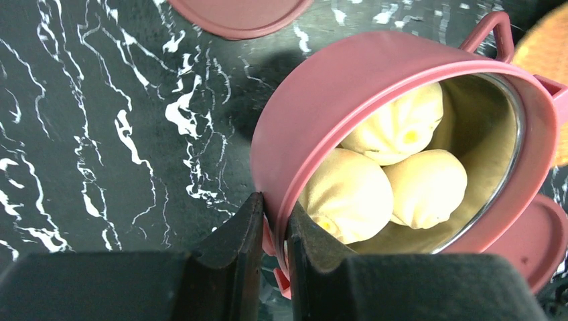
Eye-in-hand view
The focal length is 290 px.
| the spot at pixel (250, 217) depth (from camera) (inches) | 4.2 |
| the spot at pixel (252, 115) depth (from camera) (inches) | 11.0 |
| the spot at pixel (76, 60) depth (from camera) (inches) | 9.3 |
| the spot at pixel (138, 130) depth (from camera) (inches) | 10.4 |
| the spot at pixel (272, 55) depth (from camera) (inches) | 10.3 |
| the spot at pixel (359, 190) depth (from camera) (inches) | 5.6 |
